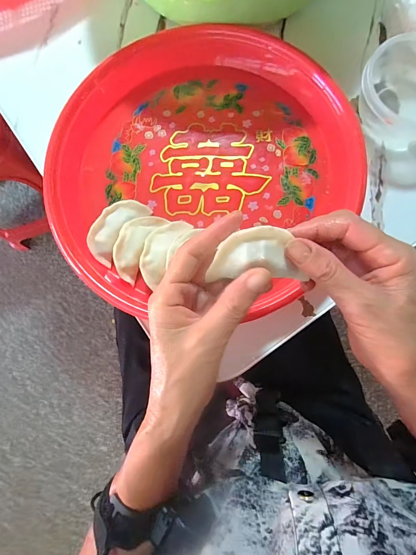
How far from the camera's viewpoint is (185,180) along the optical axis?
0.338 m

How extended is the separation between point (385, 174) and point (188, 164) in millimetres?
213

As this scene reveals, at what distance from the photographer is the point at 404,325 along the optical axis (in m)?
0.191

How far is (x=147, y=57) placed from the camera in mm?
334

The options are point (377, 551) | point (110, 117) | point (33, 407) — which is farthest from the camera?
point (33, 407)

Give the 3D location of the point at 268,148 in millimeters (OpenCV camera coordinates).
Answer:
(66, -142, 337)

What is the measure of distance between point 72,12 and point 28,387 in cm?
97.6

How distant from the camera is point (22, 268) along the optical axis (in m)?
1.027

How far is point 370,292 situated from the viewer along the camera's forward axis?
19.5 cm

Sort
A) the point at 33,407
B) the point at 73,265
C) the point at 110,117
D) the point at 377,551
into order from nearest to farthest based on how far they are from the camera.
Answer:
the point at 377,551 → the point at 73,265 → the point at 110,117 → the point at 33,407

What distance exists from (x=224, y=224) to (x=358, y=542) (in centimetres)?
20.9

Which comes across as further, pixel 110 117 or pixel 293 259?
pixel 110 117

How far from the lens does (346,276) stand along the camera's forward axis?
7.84 inches

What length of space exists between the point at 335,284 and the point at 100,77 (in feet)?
1.060

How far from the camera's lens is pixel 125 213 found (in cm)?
32.0

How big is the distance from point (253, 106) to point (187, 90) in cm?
7.7

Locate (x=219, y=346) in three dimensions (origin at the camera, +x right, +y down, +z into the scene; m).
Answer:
(0.007, 0.045, 0.200)

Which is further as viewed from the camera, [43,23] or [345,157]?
[43,23]

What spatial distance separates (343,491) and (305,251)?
0.170 m

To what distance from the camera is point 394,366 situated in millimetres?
196

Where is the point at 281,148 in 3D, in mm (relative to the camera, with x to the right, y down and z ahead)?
(80, -141, 336)

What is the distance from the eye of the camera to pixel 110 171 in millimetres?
343
